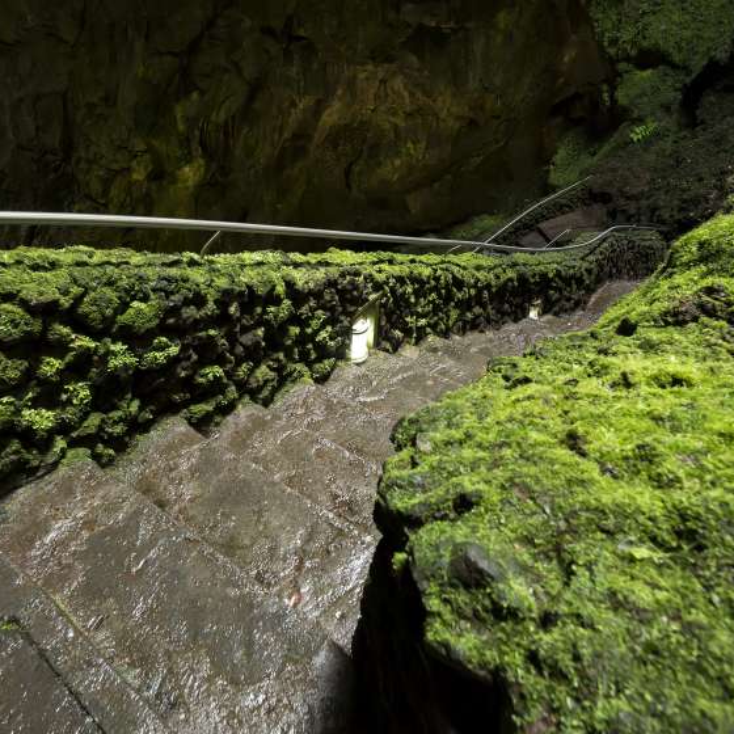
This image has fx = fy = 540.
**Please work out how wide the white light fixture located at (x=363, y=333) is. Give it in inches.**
approximately 4.7 inches

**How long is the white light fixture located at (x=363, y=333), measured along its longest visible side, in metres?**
approximately 0.295 metres

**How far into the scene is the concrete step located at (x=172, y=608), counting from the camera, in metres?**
approximately 1.252 metres

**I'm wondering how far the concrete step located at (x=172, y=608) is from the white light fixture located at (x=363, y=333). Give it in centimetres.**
approximately 159.0 centimetres

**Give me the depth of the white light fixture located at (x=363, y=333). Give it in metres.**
approximately 2.588 metres

